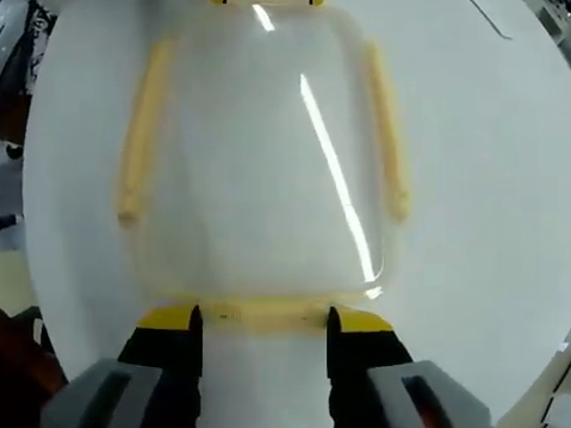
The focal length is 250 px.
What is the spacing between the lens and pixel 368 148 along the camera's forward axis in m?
0.14

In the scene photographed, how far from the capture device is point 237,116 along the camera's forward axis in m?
0.13

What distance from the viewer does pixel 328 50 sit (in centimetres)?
14.5

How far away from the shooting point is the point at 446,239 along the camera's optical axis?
138 mm

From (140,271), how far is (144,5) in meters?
0.23

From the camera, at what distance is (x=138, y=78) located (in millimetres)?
131

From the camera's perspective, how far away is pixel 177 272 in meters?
0.12

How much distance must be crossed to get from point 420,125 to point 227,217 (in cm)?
13.7

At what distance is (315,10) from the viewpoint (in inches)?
5.92

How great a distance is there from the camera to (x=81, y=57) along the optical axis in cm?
13.0

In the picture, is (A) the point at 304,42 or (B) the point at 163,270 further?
(A) the point at 304,42

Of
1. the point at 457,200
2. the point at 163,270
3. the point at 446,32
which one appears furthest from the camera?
the point at 446,32

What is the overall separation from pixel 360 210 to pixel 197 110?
11.0cm

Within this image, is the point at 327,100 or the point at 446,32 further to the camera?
the point at 446,32

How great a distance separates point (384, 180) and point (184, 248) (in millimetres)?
117

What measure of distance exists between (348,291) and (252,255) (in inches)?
2.17

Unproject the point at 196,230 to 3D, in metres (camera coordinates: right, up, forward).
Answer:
(-0.046, -0.009, 0.125)

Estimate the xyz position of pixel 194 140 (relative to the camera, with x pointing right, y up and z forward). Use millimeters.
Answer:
(-50, 41, 130)

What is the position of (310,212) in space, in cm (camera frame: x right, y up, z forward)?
(1.3, 0.1, 13.1)

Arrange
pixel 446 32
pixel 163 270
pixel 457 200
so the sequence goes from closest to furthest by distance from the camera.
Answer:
pixel 163 270
pixel 457 200
pixel 446 32

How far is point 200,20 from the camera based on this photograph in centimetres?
14.0

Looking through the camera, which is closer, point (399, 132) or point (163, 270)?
point (163, 270)

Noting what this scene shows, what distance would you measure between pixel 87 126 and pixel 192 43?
3.73 inches
